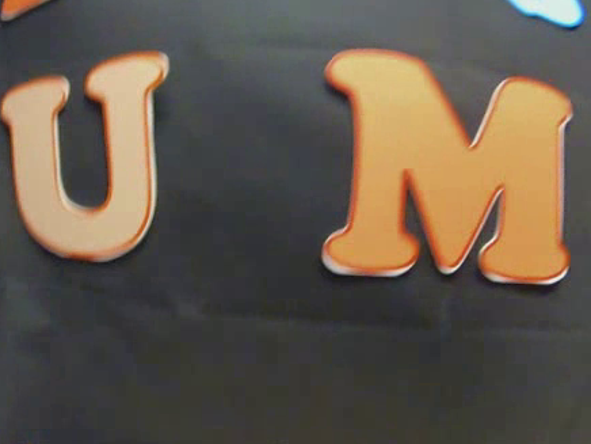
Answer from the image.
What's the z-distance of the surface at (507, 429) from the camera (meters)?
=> 0.604
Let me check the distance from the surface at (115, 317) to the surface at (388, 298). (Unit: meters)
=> 0.402
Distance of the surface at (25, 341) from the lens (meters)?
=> 0.584
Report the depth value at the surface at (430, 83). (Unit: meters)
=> 0.605
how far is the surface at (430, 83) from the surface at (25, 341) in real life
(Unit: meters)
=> 0.795
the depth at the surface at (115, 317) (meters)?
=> 0.590
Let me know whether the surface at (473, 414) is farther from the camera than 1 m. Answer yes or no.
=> No.
